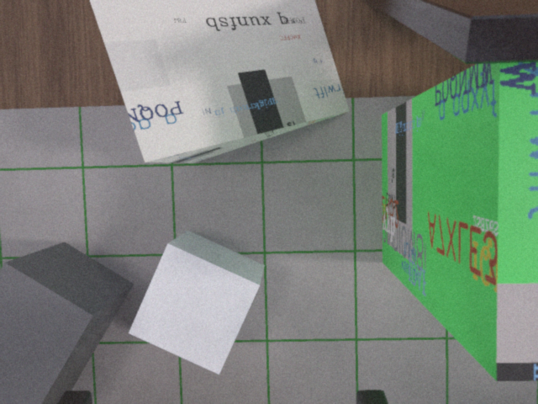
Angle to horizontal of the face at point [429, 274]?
90°.

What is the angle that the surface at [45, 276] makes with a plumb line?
0°.

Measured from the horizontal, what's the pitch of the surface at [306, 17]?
46°.

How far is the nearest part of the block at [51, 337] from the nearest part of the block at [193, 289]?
1.4 centimetres.

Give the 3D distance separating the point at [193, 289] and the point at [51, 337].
5.9 centimetres.

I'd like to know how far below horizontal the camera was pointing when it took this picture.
85°.

